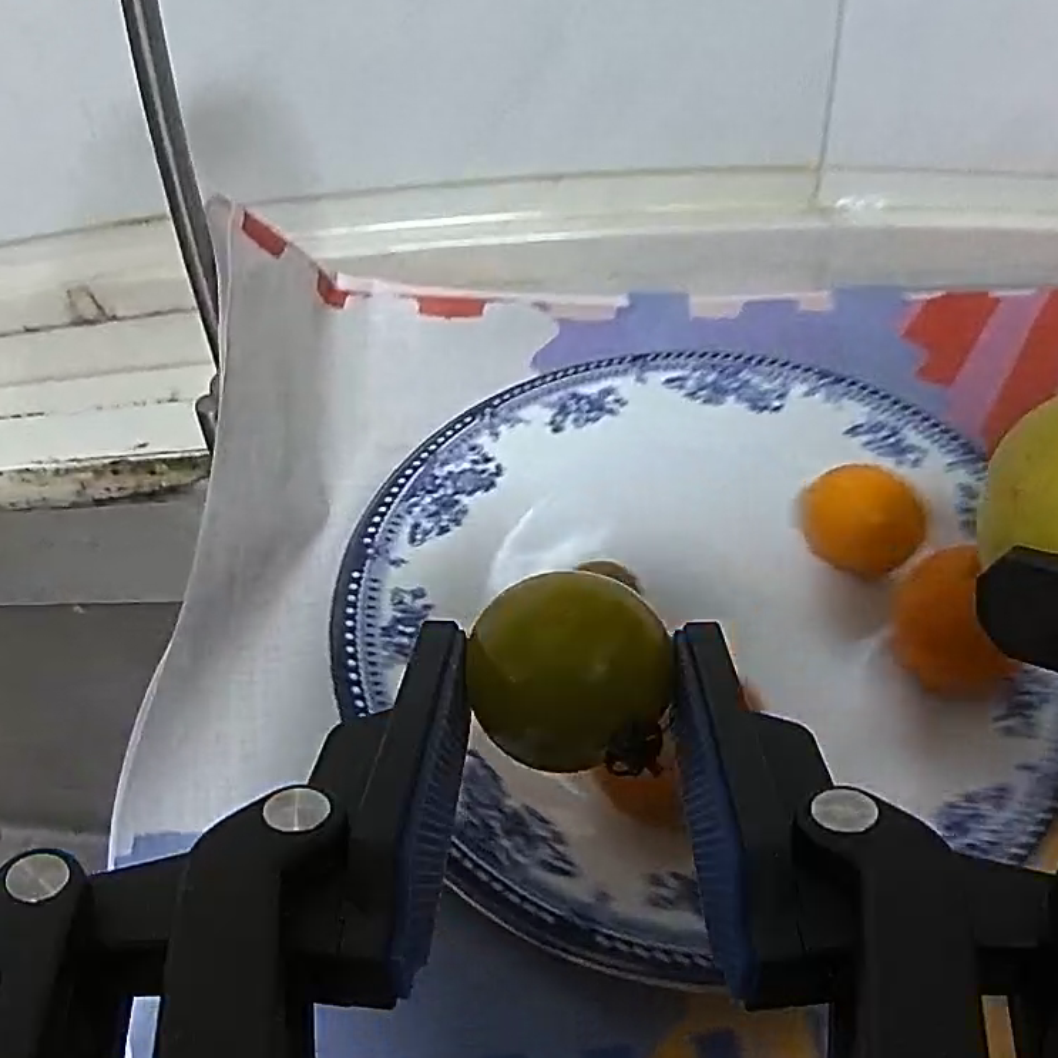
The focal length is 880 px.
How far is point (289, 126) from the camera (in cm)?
30.0
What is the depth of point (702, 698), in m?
0.101
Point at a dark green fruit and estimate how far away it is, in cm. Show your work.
Pixel: (566, 655)
Edges: (570, 571), (570, 772)
Size in the image = 772 − 571 = 201 px
Real size ≈ 2.7 cm
Depth = focal length × real size ÷ size in the image = 880 × 2.7 ÷ 201 = 11.8 cm
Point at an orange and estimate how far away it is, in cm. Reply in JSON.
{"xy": [859, 514], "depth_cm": 24.1}
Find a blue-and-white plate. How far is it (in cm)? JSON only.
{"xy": [668, 463], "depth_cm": 28.8}
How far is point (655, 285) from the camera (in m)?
0.347
